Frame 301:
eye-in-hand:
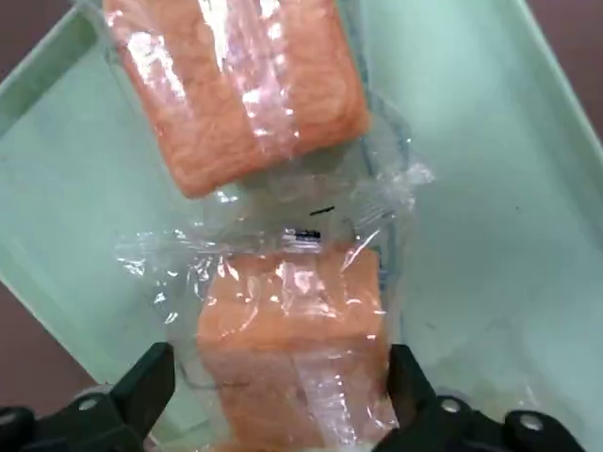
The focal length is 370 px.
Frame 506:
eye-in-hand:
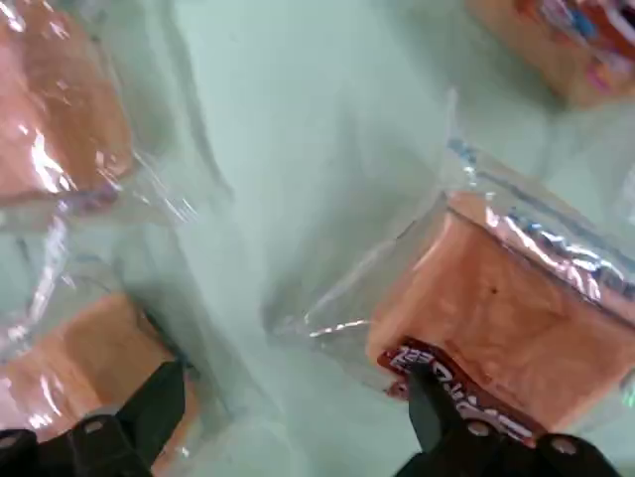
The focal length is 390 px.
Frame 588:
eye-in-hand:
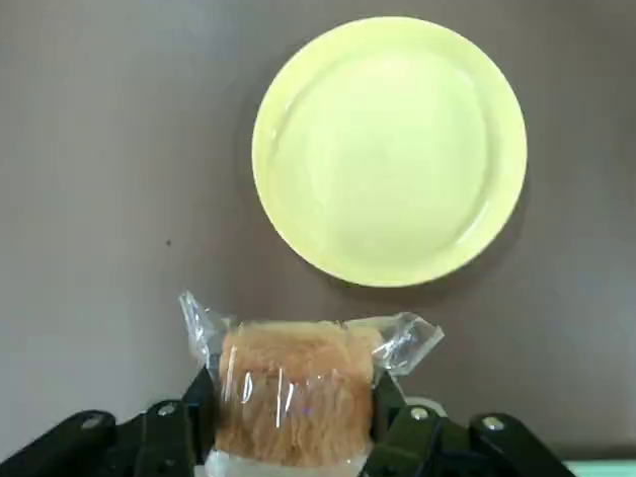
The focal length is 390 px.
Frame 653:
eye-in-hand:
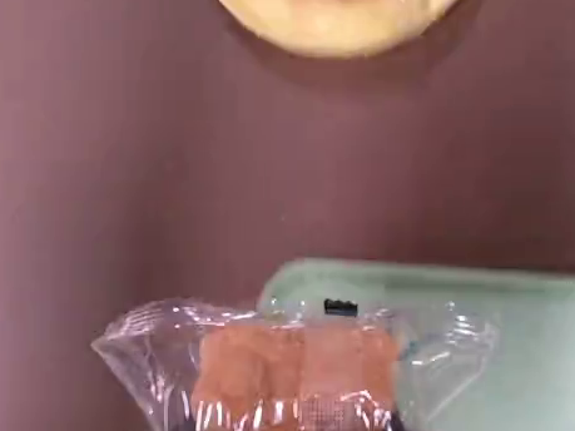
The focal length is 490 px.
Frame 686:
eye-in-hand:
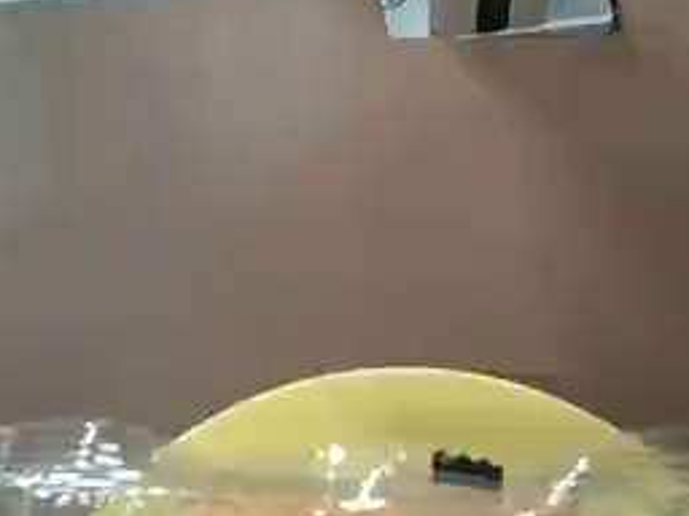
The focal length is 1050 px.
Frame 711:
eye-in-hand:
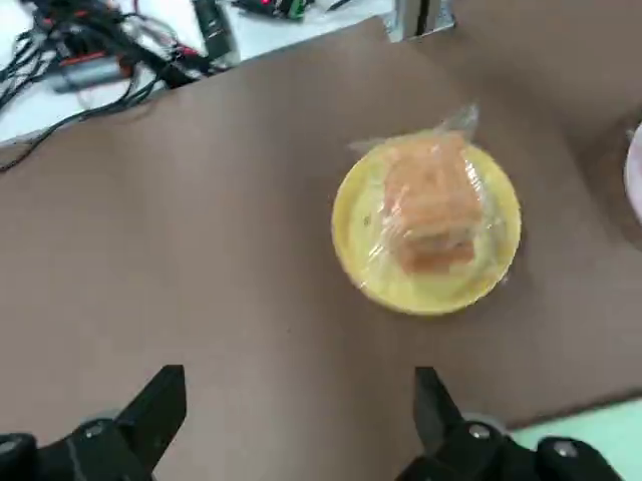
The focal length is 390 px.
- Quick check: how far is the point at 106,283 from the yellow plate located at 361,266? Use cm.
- about 29.7 centimetres
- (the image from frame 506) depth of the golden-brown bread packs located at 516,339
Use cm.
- about 12.3 centimetres
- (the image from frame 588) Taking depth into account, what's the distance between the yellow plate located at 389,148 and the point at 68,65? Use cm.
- about 26.2 centimetres
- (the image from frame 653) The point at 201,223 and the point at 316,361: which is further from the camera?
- the point at 201,223
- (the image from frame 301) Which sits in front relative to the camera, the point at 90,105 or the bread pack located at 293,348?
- the bread pack located at 293,348
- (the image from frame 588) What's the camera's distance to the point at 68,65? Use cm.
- about 31.2 centimetres
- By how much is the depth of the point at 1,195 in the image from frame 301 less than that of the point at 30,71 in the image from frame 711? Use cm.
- 31.5 centimetres
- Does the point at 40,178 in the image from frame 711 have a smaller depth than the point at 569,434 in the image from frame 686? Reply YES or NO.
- NO
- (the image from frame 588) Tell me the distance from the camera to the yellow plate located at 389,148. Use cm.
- about 28.2 centimetres
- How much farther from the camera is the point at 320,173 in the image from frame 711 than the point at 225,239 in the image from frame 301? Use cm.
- 25.6 centimetres
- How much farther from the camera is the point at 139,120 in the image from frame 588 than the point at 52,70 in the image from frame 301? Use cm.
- 14.1 centimetres
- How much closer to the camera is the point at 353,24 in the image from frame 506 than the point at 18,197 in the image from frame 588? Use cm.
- 15.0 centimetres
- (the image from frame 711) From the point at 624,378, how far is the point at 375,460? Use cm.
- about 25.3 centimetres
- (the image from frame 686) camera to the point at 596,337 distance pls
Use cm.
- about 28.8 centimetres
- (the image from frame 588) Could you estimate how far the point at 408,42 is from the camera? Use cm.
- about 27.7 centimetres
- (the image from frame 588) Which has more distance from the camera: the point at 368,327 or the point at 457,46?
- the point at 457,46
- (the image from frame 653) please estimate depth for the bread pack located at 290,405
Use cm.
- about 10.9 centimetres
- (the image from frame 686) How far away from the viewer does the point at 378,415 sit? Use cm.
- about 26.7 centimetres
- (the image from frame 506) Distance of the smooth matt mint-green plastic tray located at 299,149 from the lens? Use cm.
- about 17.2 centimetres
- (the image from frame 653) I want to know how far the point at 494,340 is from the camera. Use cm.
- about 27.6 centimetres
